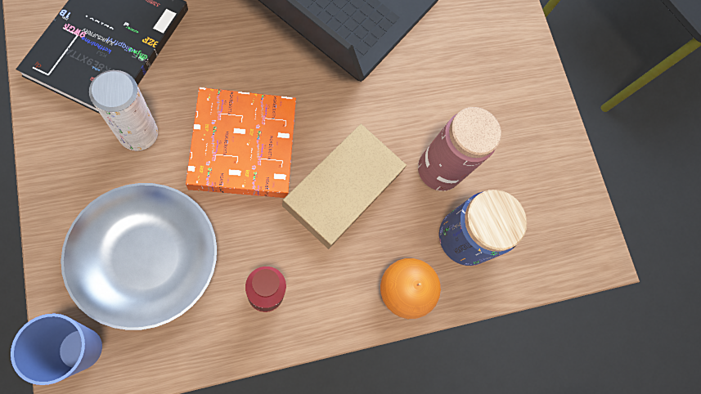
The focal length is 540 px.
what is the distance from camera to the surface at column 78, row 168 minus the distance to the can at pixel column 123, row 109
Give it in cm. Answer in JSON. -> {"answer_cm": 10.1}
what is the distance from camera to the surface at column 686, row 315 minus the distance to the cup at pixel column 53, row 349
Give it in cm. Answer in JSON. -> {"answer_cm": 104.8}
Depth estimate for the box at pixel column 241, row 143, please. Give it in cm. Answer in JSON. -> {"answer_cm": 73.4}
